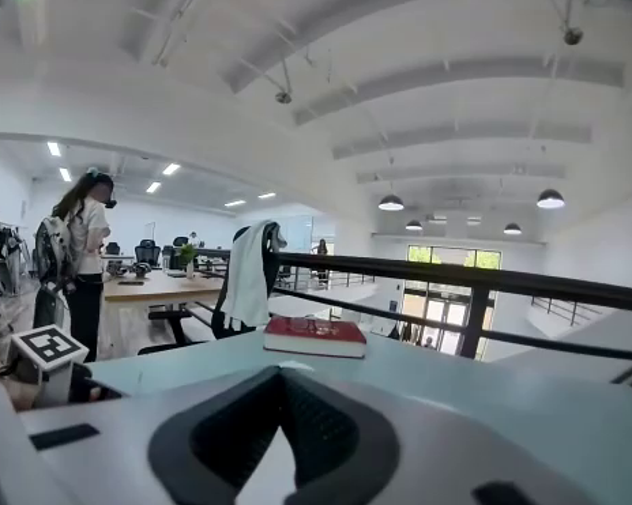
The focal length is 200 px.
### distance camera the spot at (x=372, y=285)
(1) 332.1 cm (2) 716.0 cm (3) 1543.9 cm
2

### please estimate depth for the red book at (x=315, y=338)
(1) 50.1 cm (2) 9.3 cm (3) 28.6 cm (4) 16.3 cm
1

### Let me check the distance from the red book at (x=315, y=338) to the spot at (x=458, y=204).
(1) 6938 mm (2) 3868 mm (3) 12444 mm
1

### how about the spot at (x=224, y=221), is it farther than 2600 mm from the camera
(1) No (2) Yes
2

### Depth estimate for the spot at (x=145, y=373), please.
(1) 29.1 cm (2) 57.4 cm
1

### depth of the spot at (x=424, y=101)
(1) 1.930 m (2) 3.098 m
2

